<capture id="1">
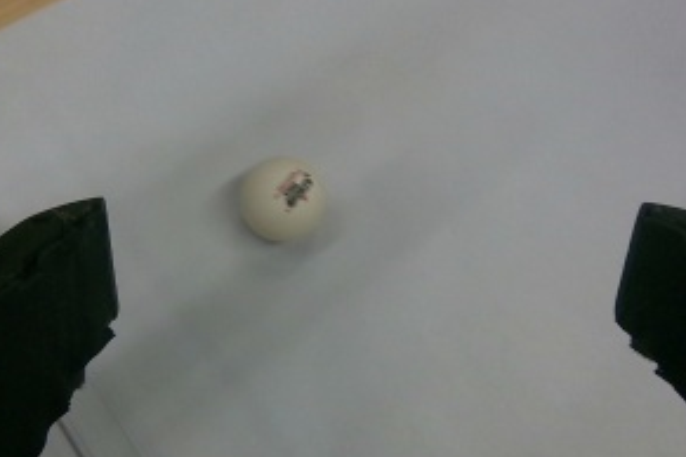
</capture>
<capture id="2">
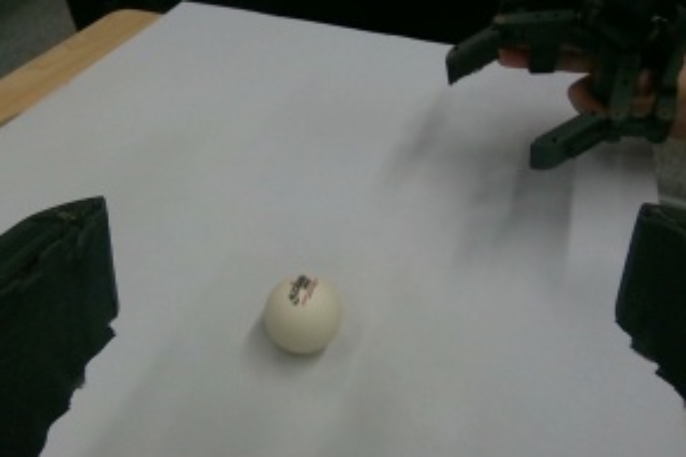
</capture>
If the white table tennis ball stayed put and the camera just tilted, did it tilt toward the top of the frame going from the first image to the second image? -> Yes
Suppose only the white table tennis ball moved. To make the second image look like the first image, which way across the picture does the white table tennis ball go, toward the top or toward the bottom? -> Toward the top
